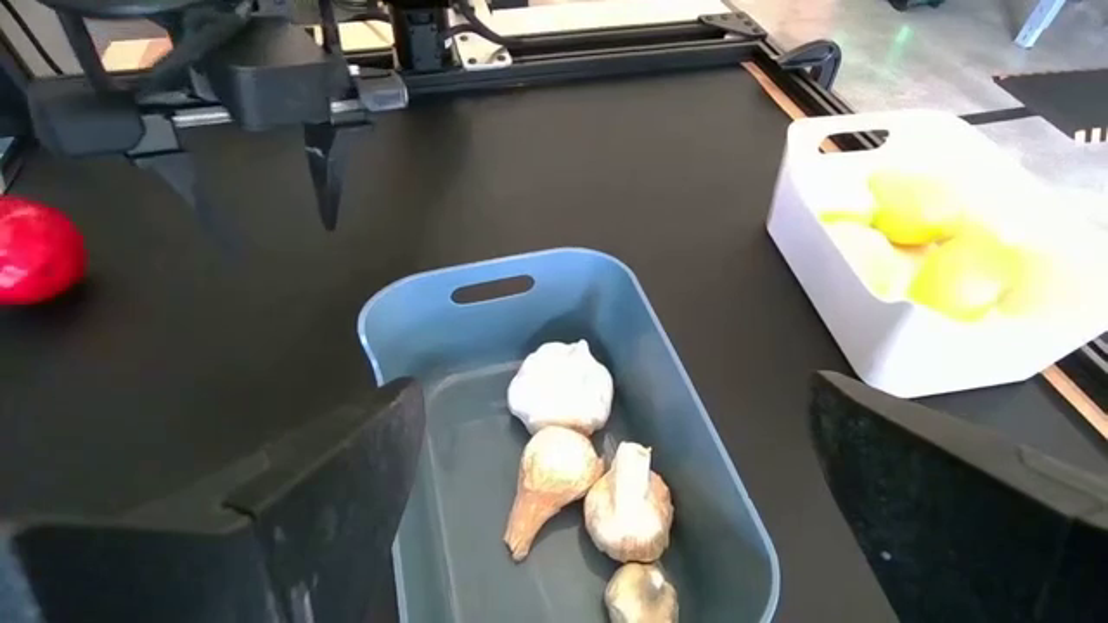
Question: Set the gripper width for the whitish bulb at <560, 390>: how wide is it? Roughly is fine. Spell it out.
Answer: Fifty-six millimetres

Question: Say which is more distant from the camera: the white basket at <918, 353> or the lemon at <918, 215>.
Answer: The lemon

